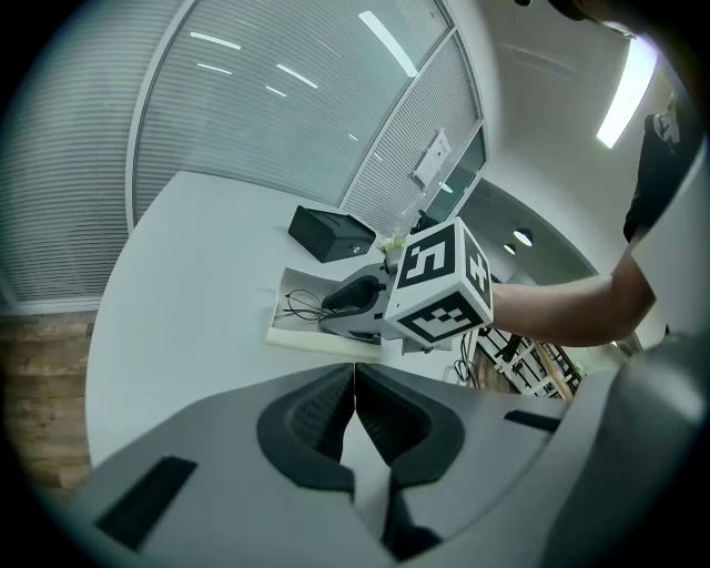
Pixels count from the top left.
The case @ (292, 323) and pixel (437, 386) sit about 0.203 m from each other.
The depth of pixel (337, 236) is 0.380 m.
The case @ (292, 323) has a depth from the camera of 0.225 m.
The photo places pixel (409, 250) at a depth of 0.154 m.
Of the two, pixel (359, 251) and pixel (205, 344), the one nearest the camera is pixel (205, 344).
